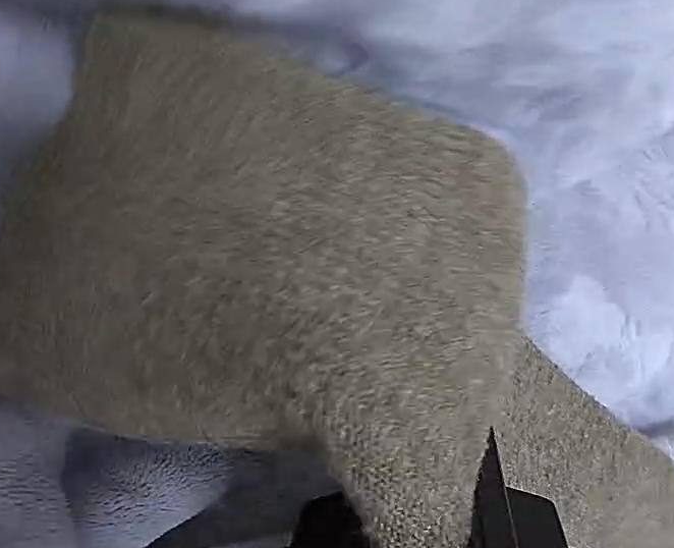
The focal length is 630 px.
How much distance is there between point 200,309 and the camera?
103 mm

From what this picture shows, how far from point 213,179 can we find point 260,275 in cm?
1.9

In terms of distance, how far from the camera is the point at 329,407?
3.69 inches

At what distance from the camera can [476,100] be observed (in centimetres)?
16.8

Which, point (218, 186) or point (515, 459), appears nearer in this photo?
point (218, 186)

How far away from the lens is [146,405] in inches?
4.18

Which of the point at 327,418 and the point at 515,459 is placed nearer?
the point at 327,418

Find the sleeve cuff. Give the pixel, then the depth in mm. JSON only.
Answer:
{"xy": [424, 503], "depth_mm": 88}

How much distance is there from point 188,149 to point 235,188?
0.01 meters

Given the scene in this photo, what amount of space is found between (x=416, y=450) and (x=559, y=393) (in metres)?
0.07

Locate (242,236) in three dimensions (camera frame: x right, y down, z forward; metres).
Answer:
(-0.016, -0.006, 0.105)

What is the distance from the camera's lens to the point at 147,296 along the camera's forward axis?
0.11m

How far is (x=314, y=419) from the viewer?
94 millimetres

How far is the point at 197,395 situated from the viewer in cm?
10.4

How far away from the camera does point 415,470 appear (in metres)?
0.09

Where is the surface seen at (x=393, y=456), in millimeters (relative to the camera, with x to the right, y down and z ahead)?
(8, 27, 90)
